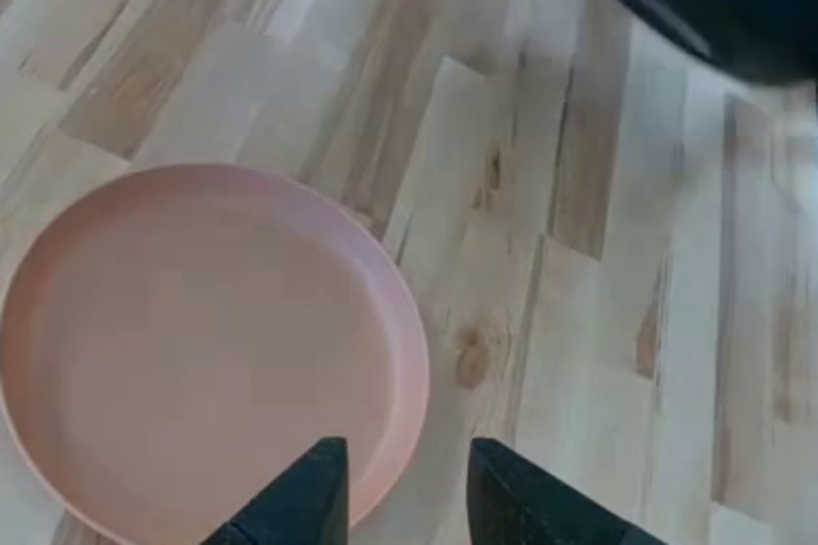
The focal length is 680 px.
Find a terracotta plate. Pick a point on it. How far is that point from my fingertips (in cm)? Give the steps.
Where the fingertips would meet: at (417, 471), depth ≈ 11.0 cm
Terracotta plate: at (212, 334), depth ≈ 31.7 cm
Forward = object depth − fingertip depth = 31.7 − 11.0 = 20.7 cm
Right of the fingertips ≈ -7.6 cm
Down from the fingertips ≈ -2.7 cm
Total distance = √(forward² + right² + down²) = √(20.7² + (-7.6)² + (-2.7)²) = 22.2 cm
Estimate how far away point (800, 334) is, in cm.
45.6
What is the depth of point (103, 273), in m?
0.310
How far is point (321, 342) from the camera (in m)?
0.334
